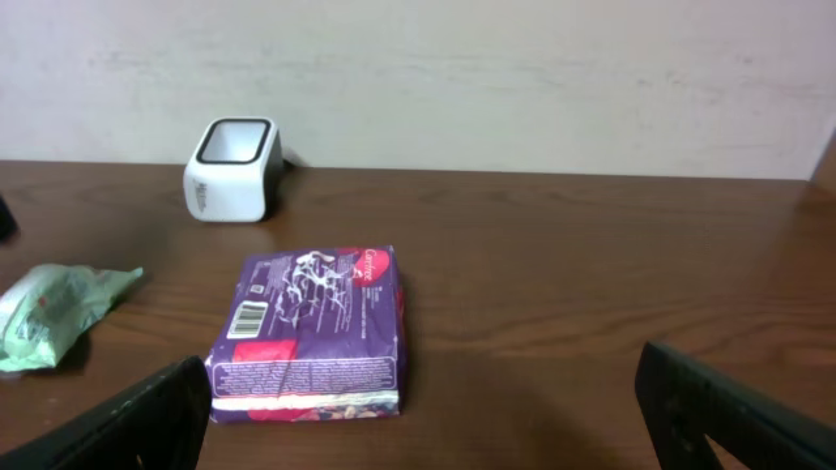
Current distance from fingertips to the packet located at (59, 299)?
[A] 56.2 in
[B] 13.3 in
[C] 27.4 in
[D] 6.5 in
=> B
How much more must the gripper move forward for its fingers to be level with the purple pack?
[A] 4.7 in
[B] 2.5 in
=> A
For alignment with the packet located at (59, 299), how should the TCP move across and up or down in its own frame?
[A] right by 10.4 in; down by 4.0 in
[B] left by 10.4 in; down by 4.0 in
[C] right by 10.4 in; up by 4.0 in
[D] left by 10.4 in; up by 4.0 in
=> B
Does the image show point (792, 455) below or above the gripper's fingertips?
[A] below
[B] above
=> A
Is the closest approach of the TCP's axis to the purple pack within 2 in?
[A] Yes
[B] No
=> B
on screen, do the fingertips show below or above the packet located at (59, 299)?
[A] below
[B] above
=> A
